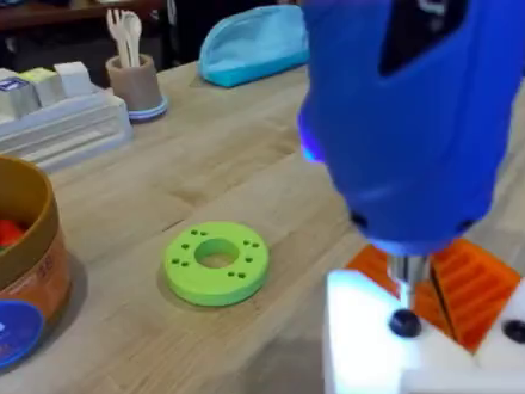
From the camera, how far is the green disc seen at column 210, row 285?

It's roughly 345 millimetres from the lens.

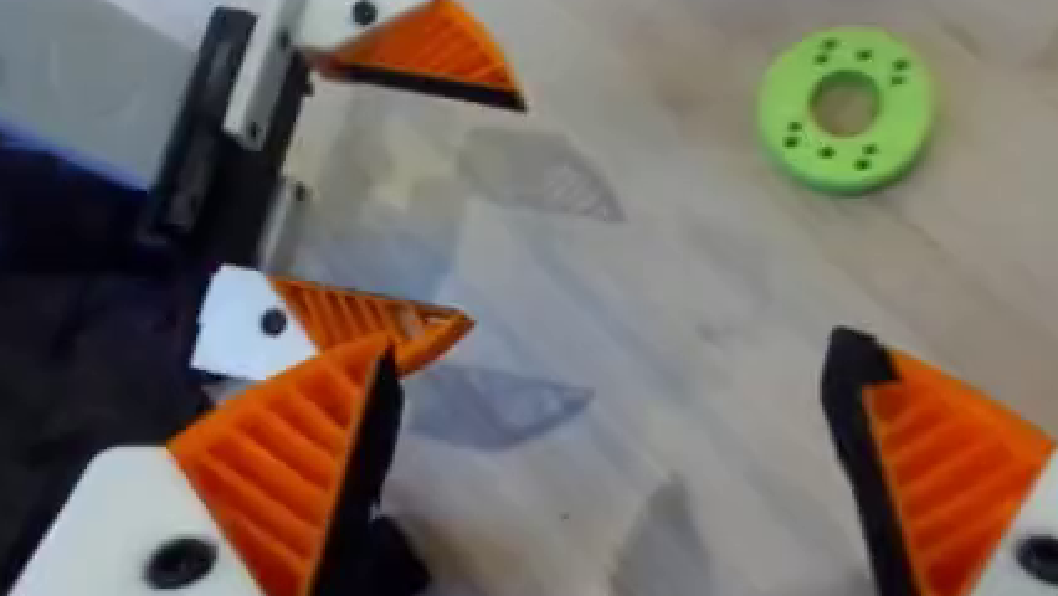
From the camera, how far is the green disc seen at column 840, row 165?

It's roughly 465 millimetres from the lens.

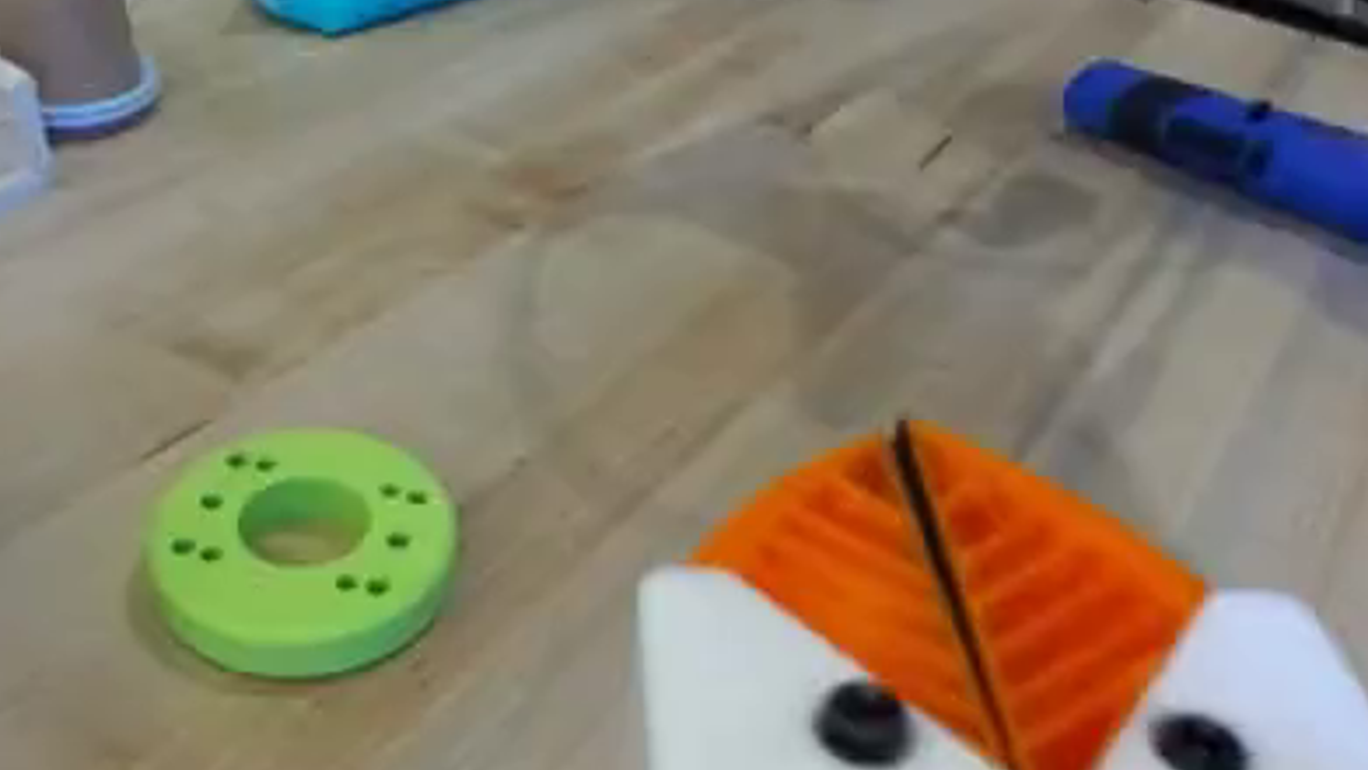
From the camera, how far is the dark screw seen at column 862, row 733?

It's roughly 110 millimetres from the lens.

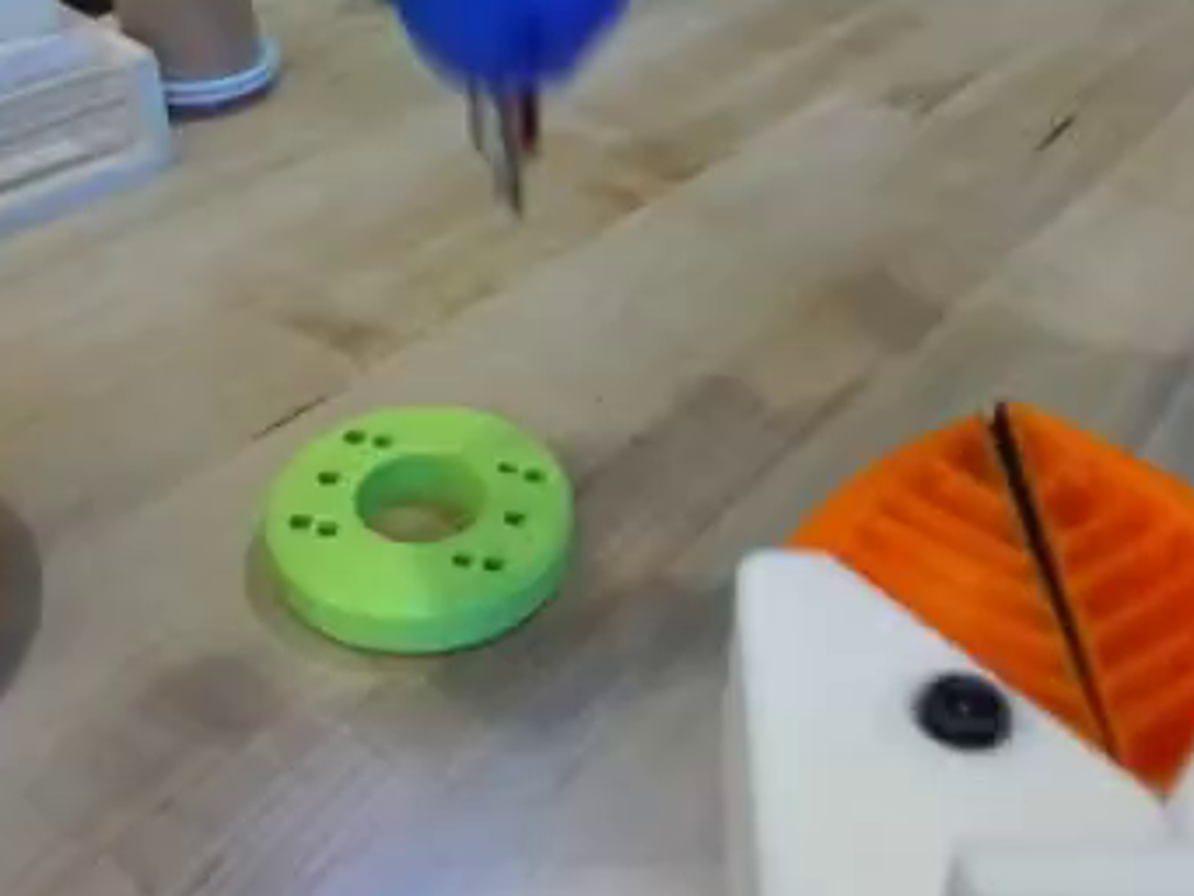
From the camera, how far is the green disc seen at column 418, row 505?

It's roughly 391 millimetres from the lens.

